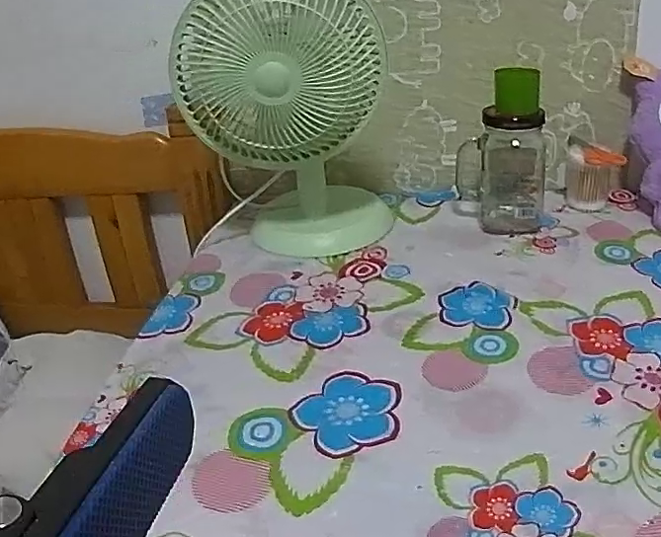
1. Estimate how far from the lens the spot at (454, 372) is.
Maybe 47.8 centimeters.
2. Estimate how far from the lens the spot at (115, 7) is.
Maybe 75.8 centimeters.
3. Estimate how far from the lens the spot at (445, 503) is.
Maybe 36.3 centimeters.
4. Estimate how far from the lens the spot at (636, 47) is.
Maybe 68.1 centimeters.
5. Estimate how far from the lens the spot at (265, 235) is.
Maybe 71.5 centimeters.
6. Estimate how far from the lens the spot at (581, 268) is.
Maybe 59.5 centimeters.
